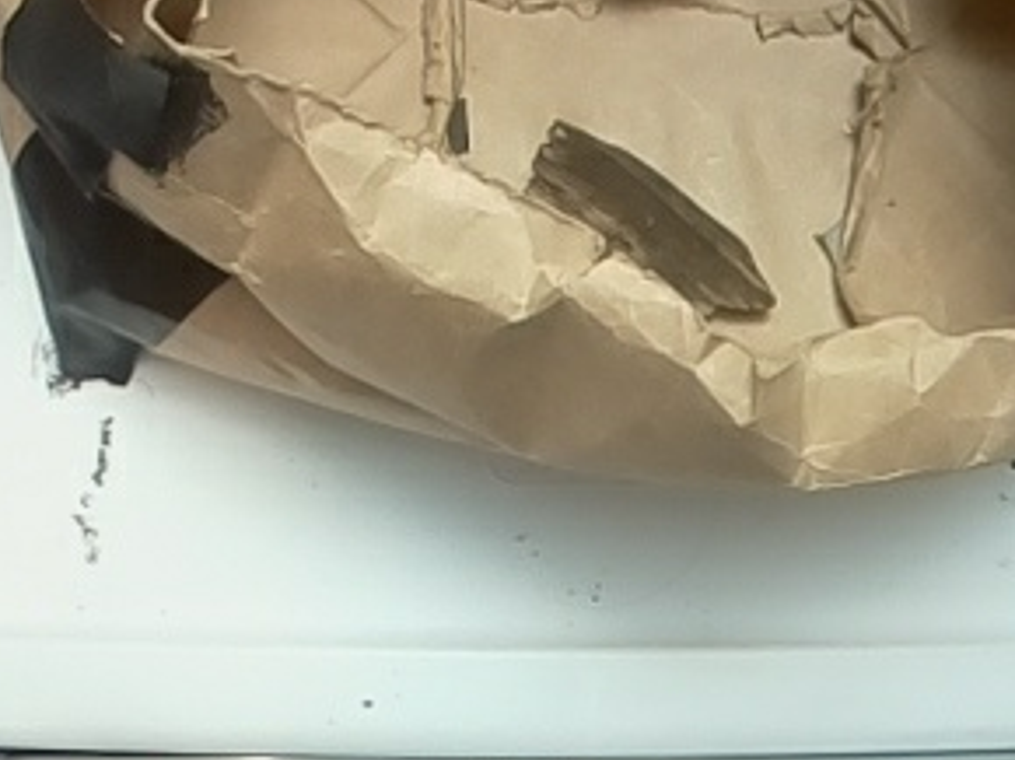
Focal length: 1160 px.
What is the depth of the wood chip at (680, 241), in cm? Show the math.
Real size ≈ 6.9 cm
Edges: (541, 147), (772, 304)
Size in the image = √((772 − 541)² + (304 − 147)²) = 279 px
Distance from the camera = focal length × real size / size in the image = 1160 × 6.9 / 279 = 28.7 cm
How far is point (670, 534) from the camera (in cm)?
28.6
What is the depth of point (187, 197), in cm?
19.5
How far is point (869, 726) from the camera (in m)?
0.283
